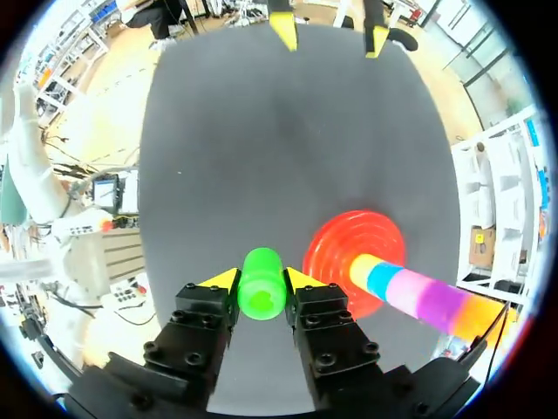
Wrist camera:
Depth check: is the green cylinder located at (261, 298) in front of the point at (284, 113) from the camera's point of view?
Yes
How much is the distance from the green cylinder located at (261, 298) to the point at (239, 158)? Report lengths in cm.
Roughly 21.7 cm
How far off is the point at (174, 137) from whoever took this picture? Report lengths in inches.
Roughly 10.7 in
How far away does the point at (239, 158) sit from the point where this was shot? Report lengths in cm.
Roughly 26.5 cm
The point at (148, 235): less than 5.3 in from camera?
No
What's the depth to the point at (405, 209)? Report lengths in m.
Roughly 0.251 m
